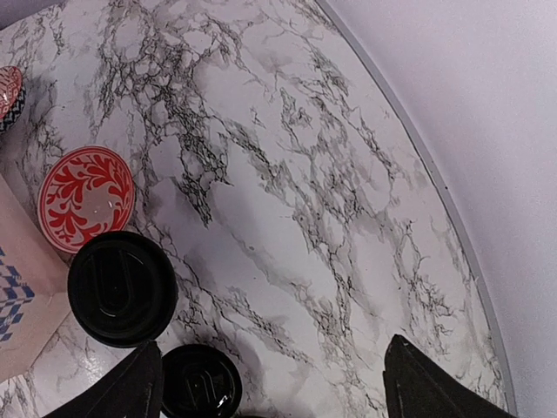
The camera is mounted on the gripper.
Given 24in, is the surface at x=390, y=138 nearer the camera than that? Yes
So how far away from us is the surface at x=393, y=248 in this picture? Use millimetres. 362
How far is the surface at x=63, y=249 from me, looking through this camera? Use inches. 9.6
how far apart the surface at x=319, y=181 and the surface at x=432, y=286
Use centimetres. 21.1
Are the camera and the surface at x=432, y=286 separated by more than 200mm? Yes
